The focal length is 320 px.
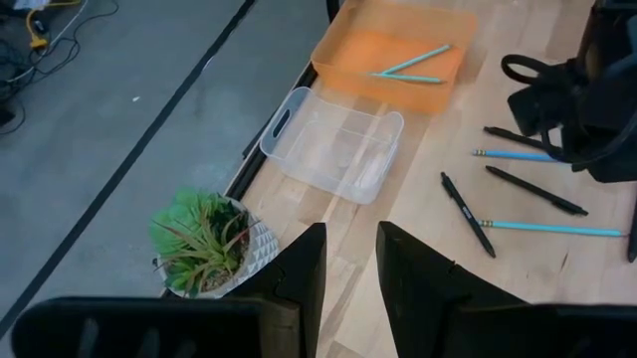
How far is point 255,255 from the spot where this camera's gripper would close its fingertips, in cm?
30.5

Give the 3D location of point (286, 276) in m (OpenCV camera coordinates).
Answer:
(-0.007, 0.020, 0.067)

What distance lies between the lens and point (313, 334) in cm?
7.2

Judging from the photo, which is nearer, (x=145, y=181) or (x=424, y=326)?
(x=424, y=326)

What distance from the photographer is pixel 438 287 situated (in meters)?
0.06

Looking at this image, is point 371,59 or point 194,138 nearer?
point 371,59

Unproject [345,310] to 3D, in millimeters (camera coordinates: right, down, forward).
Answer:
(34, 180, 450)

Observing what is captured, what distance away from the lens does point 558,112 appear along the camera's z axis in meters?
0.34

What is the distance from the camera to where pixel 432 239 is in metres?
0.47

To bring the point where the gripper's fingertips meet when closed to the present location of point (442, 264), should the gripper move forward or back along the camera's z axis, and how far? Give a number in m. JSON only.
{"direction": "back", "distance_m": 0.036}

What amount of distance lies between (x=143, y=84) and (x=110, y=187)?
28.13 inches

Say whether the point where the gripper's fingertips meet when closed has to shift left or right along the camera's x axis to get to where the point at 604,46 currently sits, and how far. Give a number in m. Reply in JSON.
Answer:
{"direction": "right", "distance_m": 0.222}

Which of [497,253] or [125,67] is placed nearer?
[497,253]

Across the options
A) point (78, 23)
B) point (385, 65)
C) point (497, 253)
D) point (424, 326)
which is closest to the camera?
point (424, 326)

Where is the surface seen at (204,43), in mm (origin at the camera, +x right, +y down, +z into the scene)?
(-755, -896, 2066)

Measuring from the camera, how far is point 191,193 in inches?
15.53

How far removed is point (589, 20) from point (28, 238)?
2.26 metres

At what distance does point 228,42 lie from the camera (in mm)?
2028

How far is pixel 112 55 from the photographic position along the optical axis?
7.199 feet

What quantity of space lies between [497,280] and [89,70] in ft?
8.76

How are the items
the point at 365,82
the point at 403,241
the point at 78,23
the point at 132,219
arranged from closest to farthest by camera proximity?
the point at 403,241, the point at 365,82, the point at 132,219, the point at 78,23

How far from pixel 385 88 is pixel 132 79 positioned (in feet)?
6.69

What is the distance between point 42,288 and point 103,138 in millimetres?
838

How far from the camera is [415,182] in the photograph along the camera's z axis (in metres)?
0.52

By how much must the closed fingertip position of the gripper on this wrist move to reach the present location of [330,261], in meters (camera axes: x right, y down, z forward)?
(0.004, 0.100, 0.375)

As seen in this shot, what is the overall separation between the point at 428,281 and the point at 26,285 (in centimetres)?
210.0

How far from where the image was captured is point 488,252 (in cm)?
44.9
